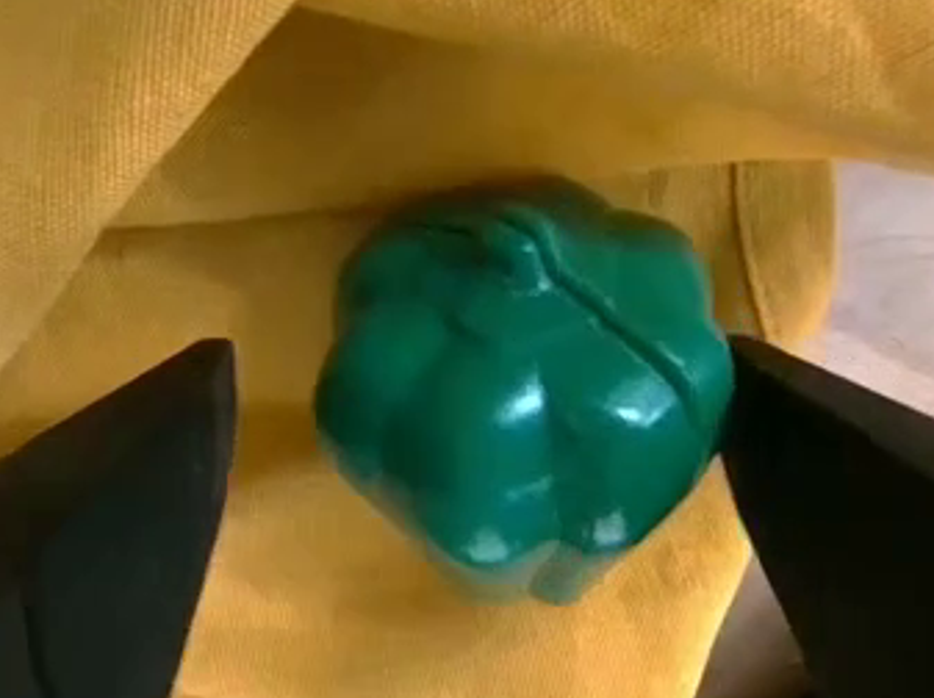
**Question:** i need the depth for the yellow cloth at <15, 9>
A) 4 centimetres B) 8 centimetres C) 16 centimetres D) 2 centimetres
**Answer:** B

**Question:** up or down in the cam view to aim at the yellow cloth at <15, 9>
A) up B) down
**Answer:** A

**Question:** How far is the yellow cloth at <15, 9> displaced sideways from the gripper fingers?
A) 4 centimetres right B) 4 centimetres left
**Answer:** B

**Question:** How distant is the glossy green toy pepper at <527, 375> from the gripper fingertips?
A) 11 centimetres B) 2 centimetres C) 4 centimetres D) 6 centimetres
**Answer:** B

